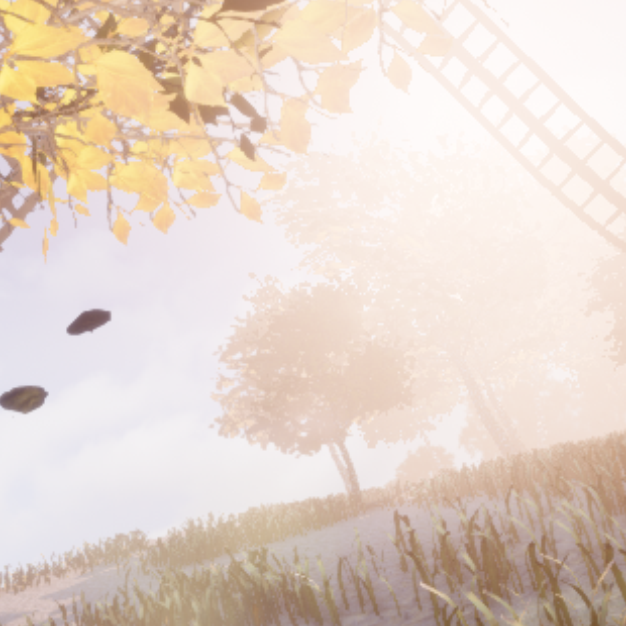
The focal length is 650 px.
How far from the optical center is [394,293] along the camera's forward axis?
132 feet

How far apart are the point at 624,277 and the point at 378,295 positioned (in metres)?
14.2

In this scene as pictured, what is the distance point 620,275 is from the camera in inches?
1285

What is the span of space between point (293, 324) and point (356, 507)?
9.72 metres

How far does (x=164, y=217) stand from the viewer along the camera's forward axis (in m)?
7.79

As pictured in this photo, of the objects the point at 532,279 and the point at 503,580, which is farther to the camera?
the point at 532,279

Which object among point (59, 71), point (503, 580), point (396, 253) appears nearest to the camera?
point (59, 71)

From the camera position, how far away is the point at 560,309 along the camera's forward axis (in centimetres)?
5182

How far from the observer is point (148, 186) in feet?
20.3

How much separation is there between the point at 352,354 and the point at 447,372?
26.1 metres

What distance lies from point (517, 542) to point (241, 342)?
3900 cm

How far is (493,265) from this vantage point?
37.8 meters

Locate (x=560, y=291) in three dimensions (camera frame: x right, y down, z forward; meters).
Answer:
(20.26, -1.53, 52.09)

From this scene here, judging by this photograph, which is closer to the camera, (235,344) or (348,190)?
(348,190)

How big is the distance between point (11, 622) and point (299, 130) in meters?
22.6

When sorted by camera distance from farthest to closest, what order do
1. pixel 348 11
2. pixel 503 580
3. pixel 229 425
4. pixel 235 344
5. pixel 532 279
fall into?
1. pixel 235 344
2. pixel 229 425
3. pixel 532 279
4. pixel 503 580
5. pixel 348 11

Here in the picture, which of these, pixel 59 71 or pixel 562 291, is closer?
pixel 59 71

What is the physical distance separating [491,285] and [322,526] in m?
18.8

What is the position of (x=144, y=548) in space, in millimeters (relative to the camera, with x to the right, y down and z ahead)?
(-9330, 13248, 35594)

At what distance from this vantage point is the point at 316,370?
31187mm

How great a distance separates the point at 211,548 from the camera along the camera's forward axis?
2466 centimetres

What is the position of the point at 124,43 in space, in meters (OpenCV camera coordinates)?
(-1.33, -1.90, 4.83)

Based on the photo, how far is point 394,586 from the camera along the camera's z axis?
10.9m
